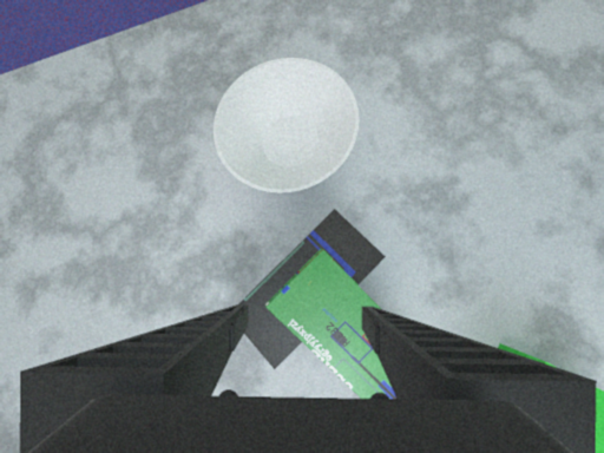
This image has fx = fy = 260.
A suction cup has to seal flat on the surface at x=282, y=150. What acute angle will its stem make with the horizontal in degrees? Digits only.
90
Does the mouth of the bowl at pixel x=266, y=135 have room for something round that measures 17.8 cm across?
no
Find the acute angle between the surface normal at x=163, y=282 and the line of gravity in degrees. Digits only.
0
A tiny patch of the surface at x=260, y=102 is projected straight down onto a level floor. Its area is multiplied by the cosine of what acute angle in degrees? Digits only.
44
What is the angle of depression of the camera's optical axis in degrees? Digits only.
78
